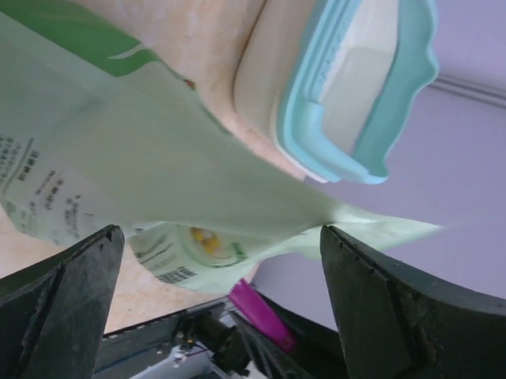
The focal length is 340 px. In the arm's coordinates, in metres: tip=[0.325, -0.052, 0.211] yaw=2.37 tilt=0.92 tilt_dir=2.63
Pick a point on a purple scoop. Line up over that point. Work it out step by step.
Purple scoop: at (243, 296)
Going straight down, the gripper lands at: (217, 232)
Error right in the image ~ 0.071 m
Error up in the image ~ -0.153 m
Image right, in the arm's axes = (cos(yaw), sin(yaw)) = (cos(2.37), sin(2.37)) = (-0.717, 0.697)
Image up, in the arm's axes = (-sin(yaw), cos(yaw)) = (-0.697, -0.717)
Move = error right * image right + error up * image up = 0.071 * (-0.717, 0.697) + (-0.153) * (-0.697, -0.717) = (0.056, 0.159) m
Target = tip + move = (0.325, -0.052) + (0.056, 0.159) = (0.381, 0.107) m
Length of the move = sqrt(0.056**2 + 0.159**2) = 0.169 m
Already lined up (within 0.02 m)? 0.169 >= 0.02, so no
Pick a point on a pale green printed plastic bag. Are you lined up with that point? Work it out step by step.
Pale green printed plastic bag: at (107, 106)
Going straight down, the gripper lands at: (217, 232)
Error right in the image ~ -0.005 m
Error up in the image ~ 0.044 m
Image right, in the arm's axes = (cos(yaw), sin(yaw)) = (cos(2.37), sin(2.37)) = (-0.717, 0.697)
Image up, in the arm's axes = (-sin(yaw), cos(yaw)) = (-0.697, -0.717)
Move = error right * image right + error up * image up = -0.005 * (-0.717, 0.697) + 0.044 * (-0.697, -0.717) = (-0.027, -0.035) m
Target = tip + move = (0.325, -0.052) + (-0.027, -0.035) = (0.298, -0.087) m
Length of the move = sqrt((-0.027)**2 + (-0.035)**2) = 0.044 m
Lined up (within 0.02 m)? 0.044 >= 0.02, so no
